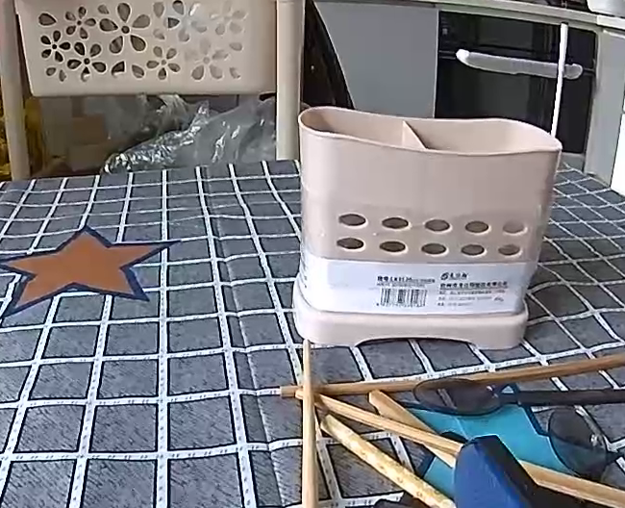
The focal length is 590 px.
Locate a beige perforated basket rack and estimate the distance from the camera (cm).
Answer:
(149, 38), 65.8 cm

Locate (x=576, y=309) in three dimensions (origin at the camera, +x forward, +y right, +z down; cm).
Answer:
(42.1, 20.3, 4.0)

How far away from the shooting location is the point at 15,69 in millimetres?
671

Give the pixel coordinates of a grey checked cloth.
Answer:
[101,380]

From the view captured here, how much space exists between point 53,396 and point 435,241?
23.4 cm

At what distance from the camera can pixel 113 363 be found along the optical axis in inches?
13.19

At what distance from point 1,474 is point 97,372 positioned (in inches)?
3.68

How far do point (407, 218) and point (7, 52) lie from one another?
0.595 m

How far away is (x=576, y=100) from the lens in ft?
6.324

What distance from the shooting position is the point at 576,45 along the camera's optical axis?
6.088 feet

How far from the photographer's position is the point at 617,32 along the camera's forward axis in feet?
5.692

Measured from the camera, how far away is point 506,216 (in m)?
0.336

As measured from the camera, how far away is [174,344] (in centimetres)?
35.9

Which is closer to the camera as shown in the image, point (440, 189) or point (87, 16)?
point (440, 189)

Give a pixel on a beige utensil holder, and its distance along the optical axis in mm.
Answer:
(423,236), 339 mm

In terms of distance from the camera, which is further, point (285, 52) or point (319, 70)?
point (319, 70)

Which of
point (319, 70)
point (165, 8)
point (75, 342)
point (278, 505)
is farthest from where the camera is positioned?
point (319, 70)

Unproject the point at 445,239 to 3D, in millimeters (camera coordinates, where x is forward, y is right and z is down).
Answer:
(341, 78, -9)

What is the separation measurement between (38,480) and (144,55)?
553mm

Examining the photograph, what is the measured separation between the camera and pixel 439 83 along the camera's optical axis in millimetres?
1960
